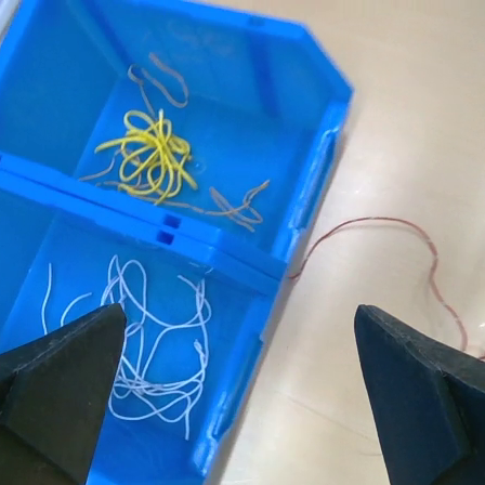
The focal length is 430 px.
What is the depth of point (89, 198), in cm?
26.1
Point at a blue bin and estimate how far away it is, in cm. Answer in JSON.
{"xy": [263, 118], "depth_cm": 37.1}
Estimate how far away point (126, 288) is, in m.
0.345
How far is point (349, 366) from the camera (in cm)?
32.7
